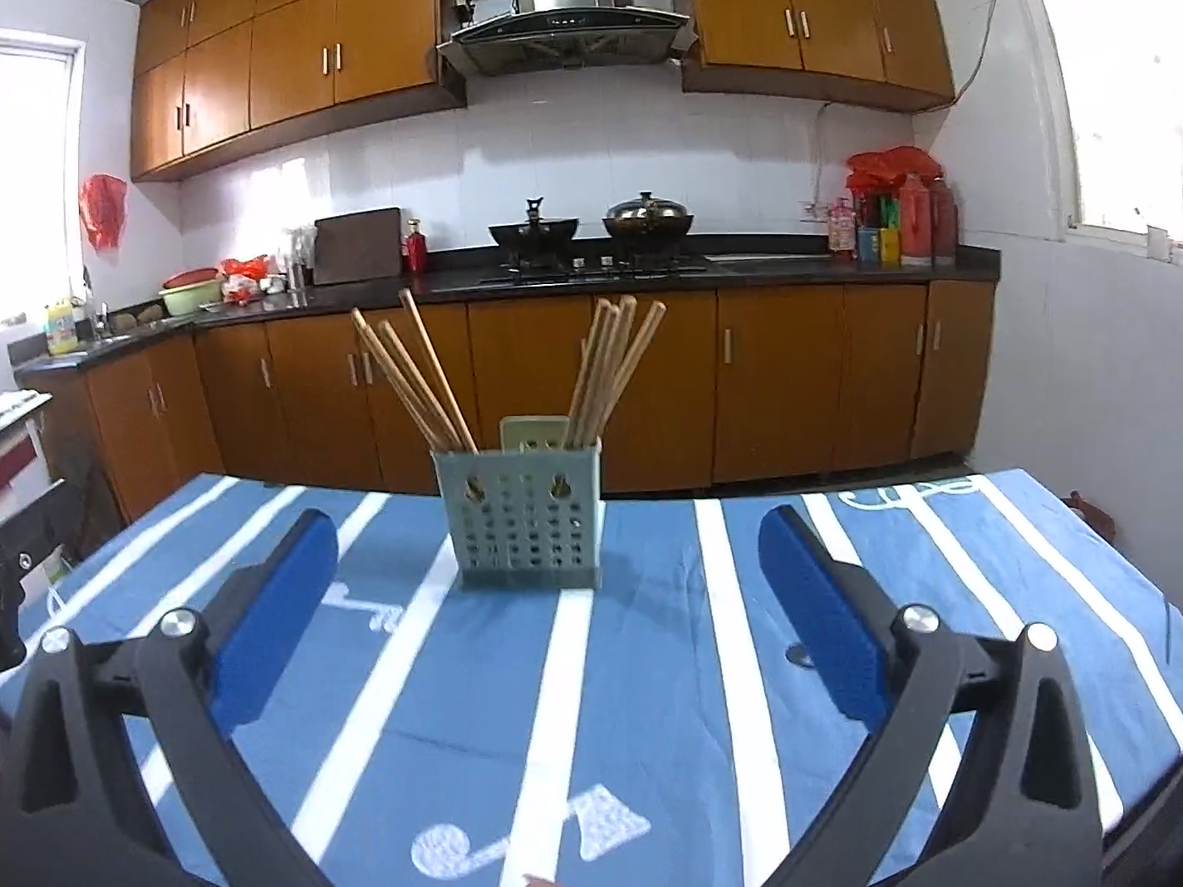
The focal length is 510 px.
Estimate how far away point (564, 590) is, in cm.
42.8
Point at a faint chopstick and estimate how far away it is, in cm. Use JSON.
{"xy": [434, 410], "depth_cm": 37.1}
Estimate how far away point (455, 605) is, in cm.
41.4
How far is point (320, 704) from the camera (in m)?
0.29
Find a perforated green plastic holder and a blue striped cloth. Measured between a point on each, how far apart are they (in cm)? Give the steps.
Perforated green plastic holder: pixel (521, 504), depth ≈ 40.6 cm
Blue striped cloth: pixel (632, 744), depth ≈ 26.4 cm
Offset in the image plane ≈ 15.5 cm
Depth offset = 40.6 - 26.4 = 14.2 cm
Straight-line distance = √(offset in the image plane² + depth offset²) = √(15.5² + 14.2²) = 21.0 cm
